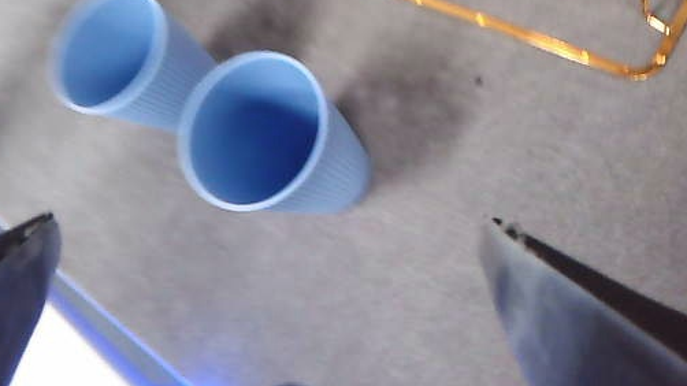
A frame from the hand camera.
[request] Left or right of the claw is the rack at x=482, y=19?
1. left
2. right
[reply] 2. right
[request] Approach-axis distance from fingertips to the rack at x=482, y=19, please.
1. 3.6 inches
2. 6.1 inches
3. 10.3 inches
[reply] 3. 10.3 inches
